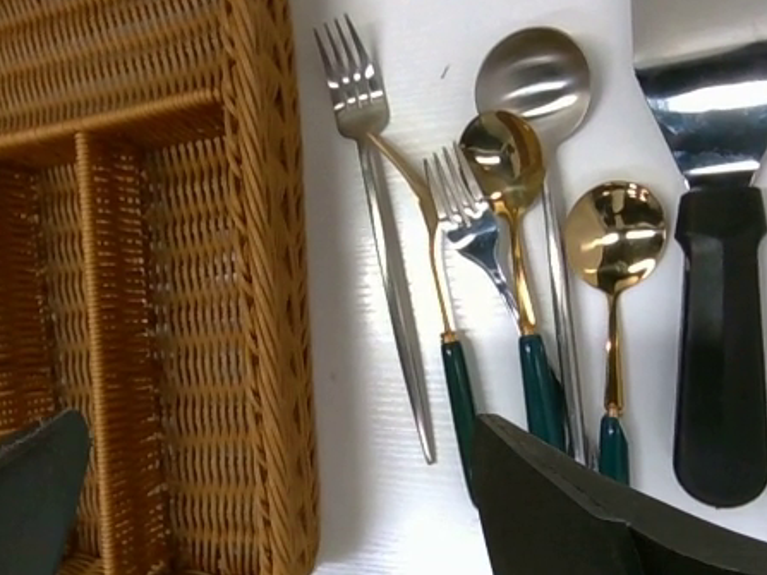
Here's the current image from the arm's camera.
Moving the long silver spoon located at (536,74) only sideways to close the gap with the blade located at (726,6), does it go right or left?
right

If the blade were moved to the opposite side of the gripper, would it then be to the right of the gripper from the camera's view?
no

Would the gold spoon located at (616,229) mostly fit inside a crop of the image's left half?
no

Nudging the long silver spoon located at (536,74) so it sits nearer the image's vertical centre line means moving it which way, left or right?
left

